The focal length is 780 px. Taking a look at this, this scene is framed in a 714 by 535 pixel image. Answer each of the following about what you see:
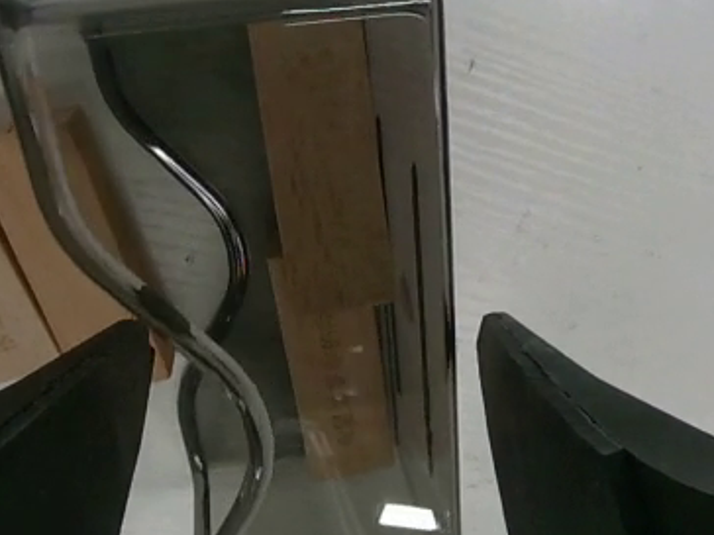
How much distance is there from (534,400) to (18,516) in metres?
0.067

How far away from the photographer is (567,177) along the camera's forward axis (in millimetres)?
209

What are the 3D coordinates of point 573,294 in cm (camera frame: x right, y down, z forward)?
(6.3, 0.8, 22.8)

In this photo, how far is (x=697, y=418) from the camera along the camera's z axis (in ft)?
0.843

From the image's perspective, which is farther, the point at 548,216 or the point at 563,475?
the point at 548,216

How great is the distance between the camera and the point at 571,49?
0.192 m

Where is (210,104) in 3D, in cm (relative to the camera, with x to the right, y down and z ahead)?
(-3.6, -4.0, 18.6)

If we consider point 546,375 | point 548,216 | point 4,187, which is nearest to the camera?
point 546,375

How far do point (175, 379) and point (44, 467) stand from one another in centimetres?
13.1

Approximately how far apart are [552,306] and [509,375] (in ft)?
0.361

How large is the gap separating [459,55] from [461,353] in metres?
0.090

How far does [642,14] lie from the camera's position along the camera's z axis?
0.190 m

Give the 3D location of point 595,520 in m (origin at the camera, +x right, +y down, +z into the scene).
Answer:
(0.025, 0.027, 0.083)

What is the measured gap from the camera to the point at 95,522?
0.380ft

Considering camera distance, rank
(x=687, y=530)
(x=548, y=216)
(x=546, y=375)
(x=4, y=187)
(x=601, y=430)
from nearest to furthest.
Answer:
(x=687, y=530), (x=601, y=430), (x=546, y=375), (x=4, y=187), (x=548, y=216)

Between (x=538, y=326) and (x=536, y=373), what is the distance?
0.124 metres

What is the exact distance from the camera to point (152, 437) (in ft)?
0.773

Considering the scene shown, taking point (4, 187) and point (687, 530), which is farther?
point (4, 187)

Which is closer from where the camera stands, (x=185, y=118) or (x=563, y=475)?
(x=563, y=475)

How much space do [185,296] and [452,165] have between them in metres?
0.079

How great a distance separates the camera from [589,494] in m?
0.085

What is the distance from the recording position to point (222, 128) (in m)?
0.190

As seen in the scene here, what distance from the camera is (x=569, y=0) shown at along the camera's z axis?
0.186 metres
